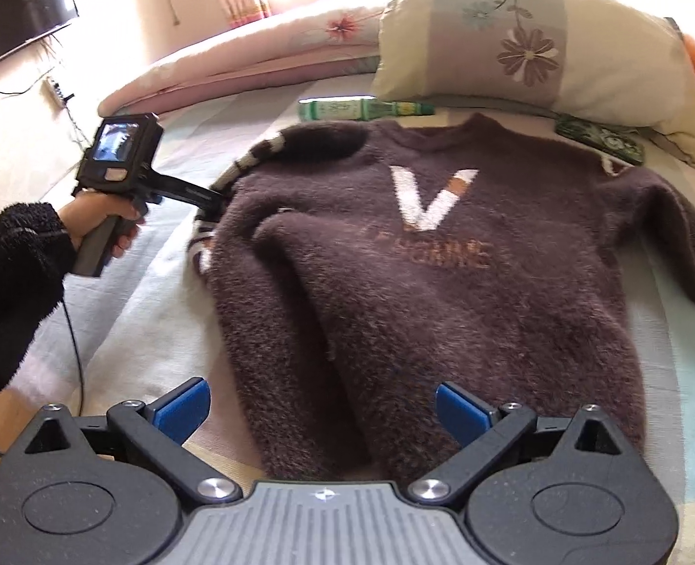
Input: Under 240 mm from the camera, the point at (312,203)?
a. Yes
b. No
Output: b
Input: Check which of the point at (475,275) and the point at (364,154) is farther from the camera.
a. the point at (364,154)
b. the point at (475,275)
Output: a
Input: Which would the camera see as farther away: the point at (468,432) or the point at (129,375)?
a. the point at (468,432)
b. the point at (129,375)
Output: b
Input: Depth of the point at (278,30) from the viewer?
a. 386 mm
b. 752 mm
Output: b
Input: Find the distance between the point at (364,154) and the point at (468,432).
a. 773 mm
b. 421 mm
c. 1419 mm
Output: b
